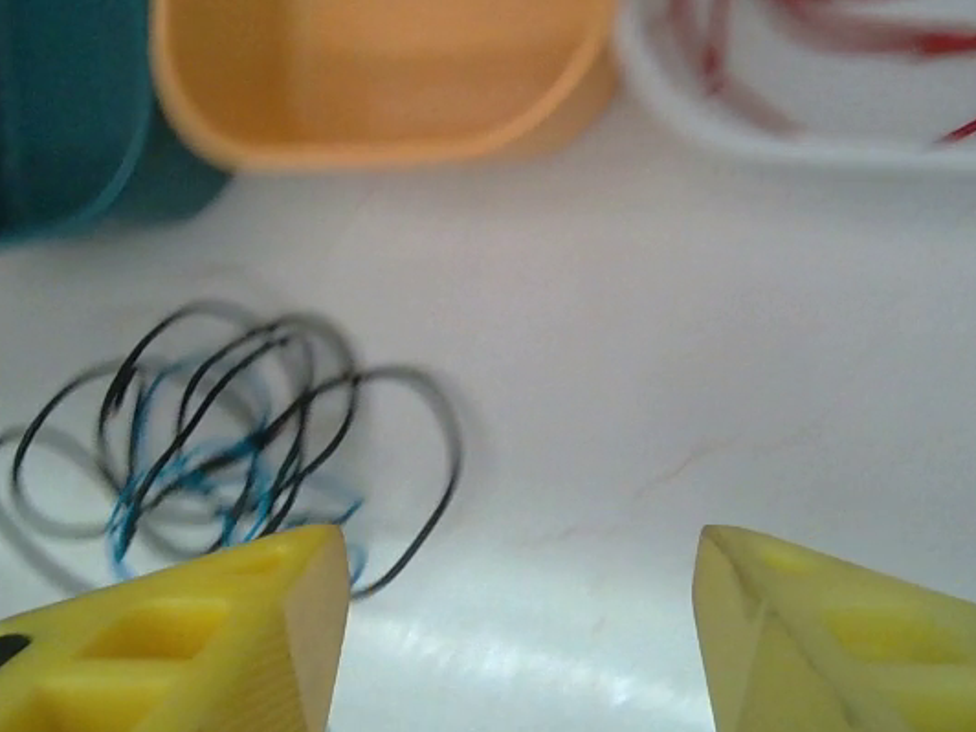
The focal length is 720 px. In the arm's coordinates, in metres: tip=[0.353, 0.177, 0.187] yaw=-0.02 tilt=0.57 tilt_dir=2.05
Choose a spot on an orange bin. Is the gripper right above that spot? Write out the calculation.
Orange bin: at (358, 15)
Going straight down, the gripper lands at: (662, 413)
Gap right in the image ~ -0.120 m
Gap up in the image ~ 0.157 m
Image right, in the arm's axes = (cos(yaw), sin(yaw)) = (cos(-0.02), sin(-0.02)) = (1.000, -0.020)
Image up, in the arm's axes = (-sin(yaw), cos(yaw)) = (0.020, 1.000)
Move = gap right * image right + gap up * image up = -0.120 * (1.000, -0.020) + 0.157 * (0.020, 1.000) = (-0.117, 0.159) m
Goal = tip + move = (0.353, 0.177) + (-0.117, 0.159) = (0.236, 0.336) m
Length of the move = sqrt((-0.117)**2 + 0.159**2) = 0.197 m
Lined up (within 0.02 m)? 0.197 >= 0.02, so no
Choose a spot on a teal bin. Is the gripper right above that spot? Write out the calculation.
Teal bin: at (52, 140)
Going straight down, the gripper lands at: (662, 413)
Gap right in the image ~ -0.290 m
Gap up in the image ~ 0.120 m
Image right, in the arm's axes = (cos(yaw), sin(yaw)) = (cos(-0.02), sin(-0.02)) = (1.000, -0.020)
Image up, in the arm's axes = (-sin(yaw), cos(yaw)) = (0.020, 1.000)
Move = gap right * image right + gap up * image up = -0.290 * (1.000, -0.020) + 0.120 * (0.020, 1.000) = (-0.288, 0.126) m
Goal = tip + move = (0.353, 0.177) + (-0.288, 0.126) = (0.065, 0.303) m
Length of the move = sqrt((-0.288)**2 + 0.126**2) = 0.314 m
Lined up (within 0.02 m)? 0.314 >= 0.02, so no
